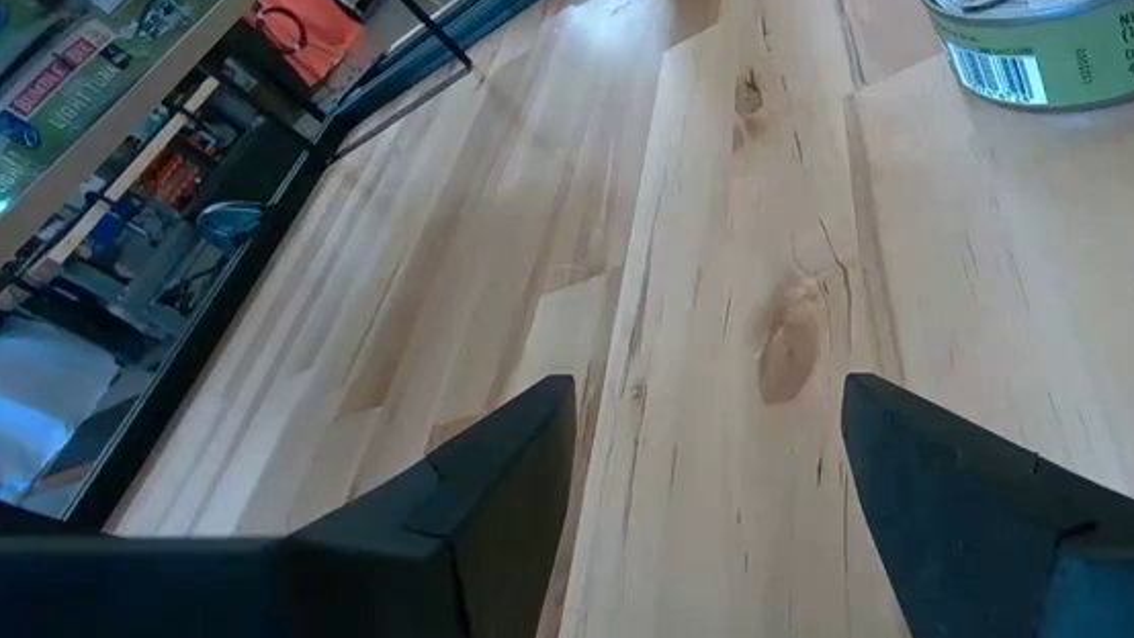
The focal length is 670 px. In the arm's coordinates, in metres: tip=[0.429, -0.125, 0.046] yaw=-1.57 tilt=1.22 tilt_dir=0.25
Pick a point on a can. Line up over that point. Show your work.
Can: at (1087, 9)
Where the gripper would land: (850, 534)
Error right in the image ≈ 0.090 m
Error up in the image ≈ 0.084 m
Image right, in the arm's axes = (cos(yaw), sin(yaw)) = (cos(-1.57), sin(-1.57)) = (0.001, -1.000)
Image up, in the arm's axes = (-sin(yaw), cos(yaw)) = (1.000, 0.001)
Move = error right * image right + error up * image up = 0.090 * (0.001, -1.000) + 0.084 * (1.000, 0.001) = (0.084, -0.090) m
Goal = tip + move = (0.429, -0.125) + (0.084, -0.090) = (0.513, -0.215) m
Length of the move = sqrt(0.084^2 + (-0.090)^2) = 0.123 m
Lined up before the move (within 0.02 m)? 0.123 >= 0.02, so no
